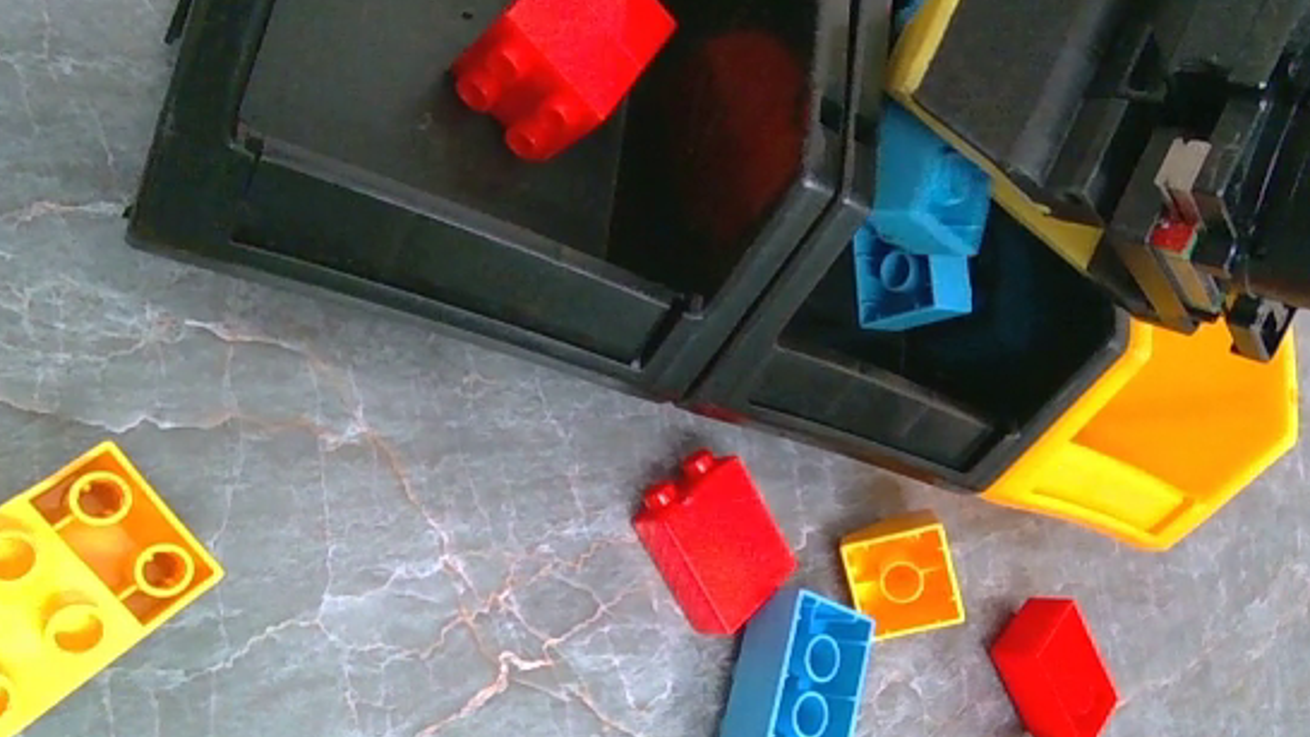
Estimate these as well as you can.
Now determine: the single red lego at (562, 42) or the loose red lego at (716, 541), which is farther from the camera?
loose red lego
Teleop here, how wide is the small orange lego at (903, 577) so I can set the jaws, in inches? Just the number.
1.3
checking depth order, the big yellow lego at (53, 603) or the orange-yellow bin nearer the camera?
big yellow lego
